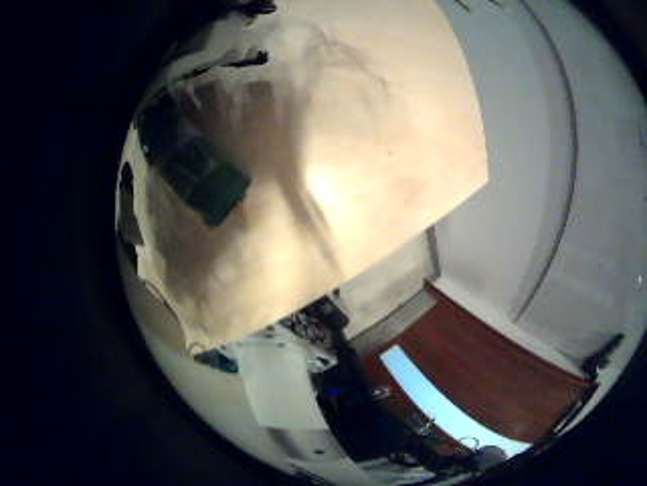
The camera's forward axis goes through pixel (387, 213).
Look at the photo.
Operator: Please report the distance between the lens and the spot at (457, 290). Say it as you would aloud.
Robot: One hundred seventeen centimetres
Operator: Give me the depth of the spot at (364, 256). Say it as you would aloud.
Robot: Twelve centimetres
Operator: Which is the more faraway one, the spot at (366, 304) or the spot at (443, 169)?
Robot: The spot at (366, 304)
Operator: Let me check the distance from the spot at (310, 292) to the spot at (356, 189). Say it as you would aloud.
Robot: Eight centimetres
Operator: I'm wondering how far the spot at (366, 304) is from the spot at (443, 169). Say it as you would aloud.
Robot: One hundred twenty-six centimetres
